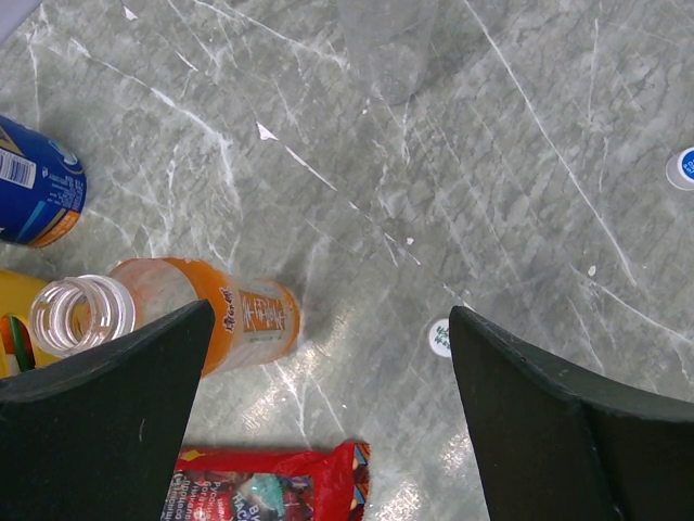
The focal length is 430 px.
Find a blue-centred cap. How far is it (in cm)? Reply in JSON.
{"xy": [683, 168], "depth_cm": 31.6}
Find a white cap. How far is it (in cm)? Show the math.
Position in the image: (438, 337)
Endpoints: (437, 320), (440, 356)
Size in the image = √((440 - 437)² + (356 - 320)²) = 36 px
Actual size ≈ 2.7 cm
Distance from the camera = focal length · actual size / size in the image = 430 · 2.7 / 36 = 32.2 cm
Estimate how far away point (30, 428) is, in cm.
6.5
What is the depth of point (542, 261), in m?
0.334
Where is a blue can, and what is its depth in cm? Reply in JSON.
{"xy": [38, 195], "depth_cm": 34.7}
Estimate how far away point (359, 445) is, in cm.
32.7
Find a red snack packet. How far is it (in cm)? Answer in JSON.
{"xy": [271, 483], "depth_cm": 30.9}
